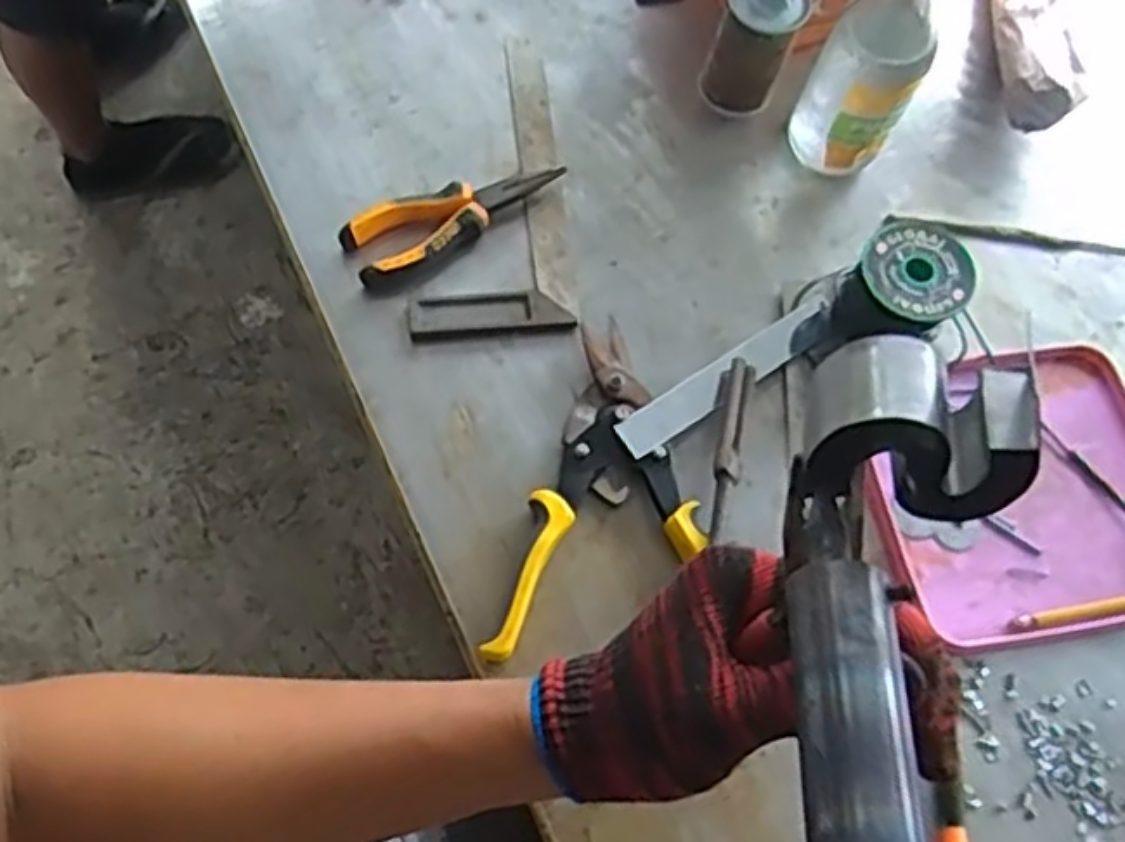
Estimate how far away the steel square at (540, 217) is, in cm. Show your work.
Edge pixels: (511, 40), (530, 335)
True size across the line of sight ≈ 20.8 cm
Apparent size = sqrt((530 - 511)^2 + (335 - 40)^2) = 296 px
Focal length ≈ 1020 px
Depth = focal length * true size / apparent size = 1020 * 20.8 / 296 = 71.7 cm
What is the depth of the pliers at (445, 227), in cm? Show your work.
Edge pixels: (359, 270), (565, 167)
True size across the line of sight ≈ 15.8 cm
Apparent size = sqrt((565 - 359)^2 + (270 - 167)^2) = 230 px
Depth = focal length * true size / apparent size = 1020 * 15.8 / 230 = 70.1 cm
